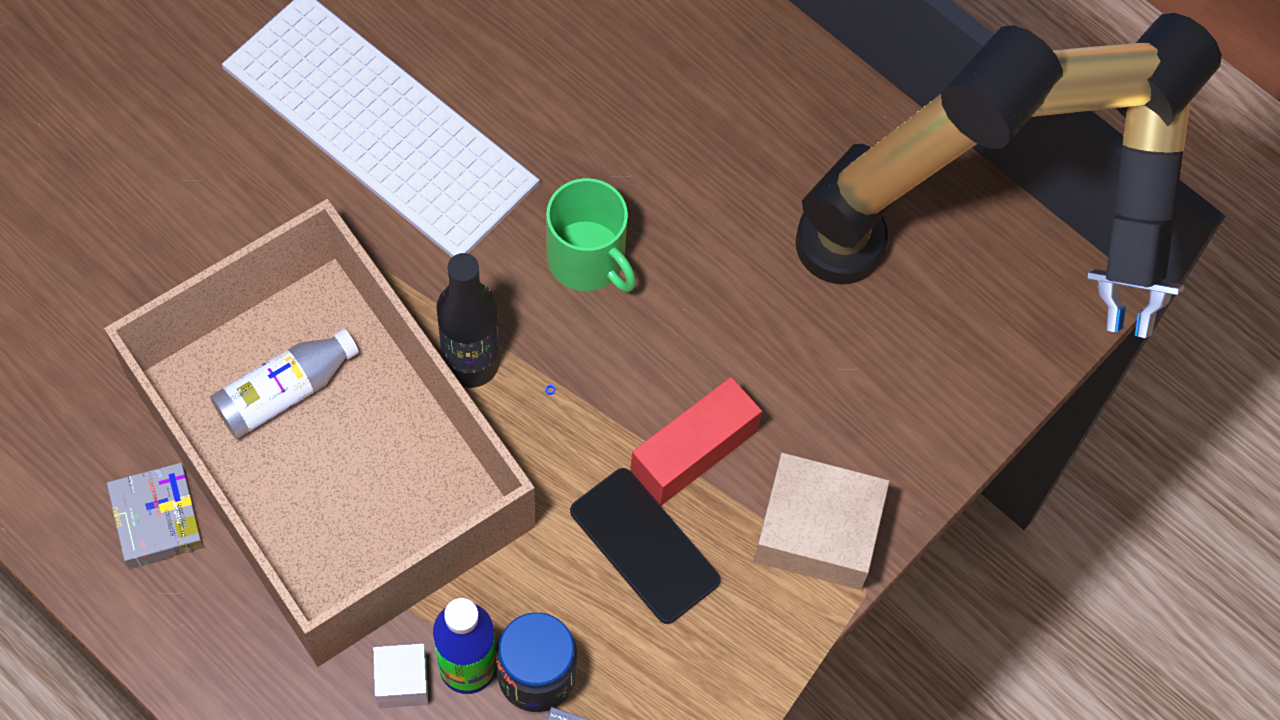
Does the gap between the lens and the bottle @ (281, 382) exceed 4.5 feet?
Yes
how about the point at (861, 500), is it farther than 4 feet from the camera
Yes
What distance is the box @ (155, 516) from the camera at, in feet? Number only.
7.1
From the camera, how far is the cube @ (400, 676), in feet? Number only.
6.9
